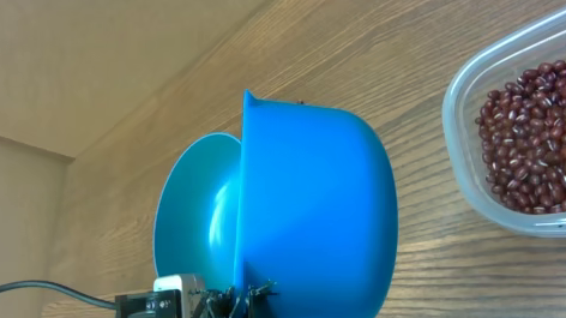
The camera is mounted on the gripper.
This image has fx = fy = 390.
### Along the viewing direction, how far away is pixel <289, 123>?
Looks like 11.1 centimeters.

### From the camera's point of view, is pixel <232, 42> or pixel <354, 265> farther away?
That's pixel <232, 42>.

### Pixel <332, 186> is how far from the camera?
It's about 10.2 centimeters away.

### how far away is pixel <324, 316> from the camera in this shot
Around 9.9 centimeters.

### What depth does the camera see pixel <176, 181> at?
Approximately 41.5 centimeters.

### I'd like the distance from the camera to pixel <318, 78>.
Close to 44.6 centimeters.

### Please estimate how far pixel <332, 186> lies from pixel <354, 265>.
My estimate is 2.0 centimeters.

